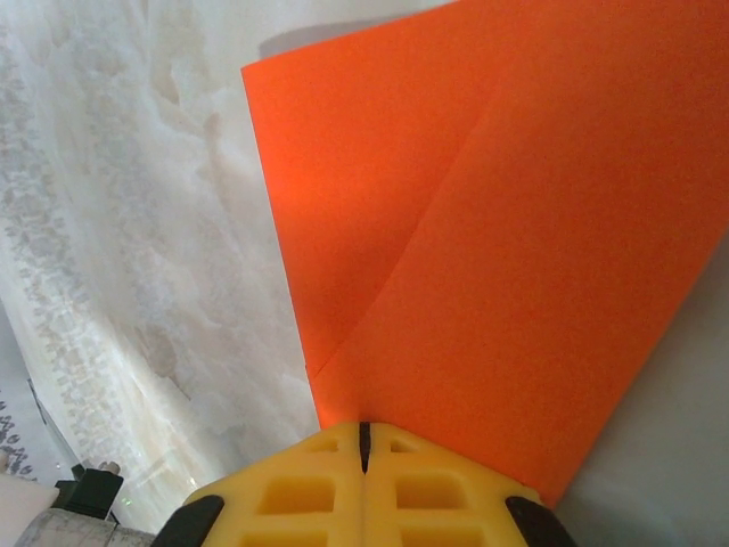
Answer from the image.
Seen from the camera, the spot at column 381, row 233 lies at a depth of 74 mm.
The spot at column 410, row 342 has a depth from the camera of 77 mm.
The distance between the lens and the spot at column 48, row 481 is 699 mm.
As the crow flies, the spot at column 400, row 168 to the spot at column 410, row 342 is 29 mm.
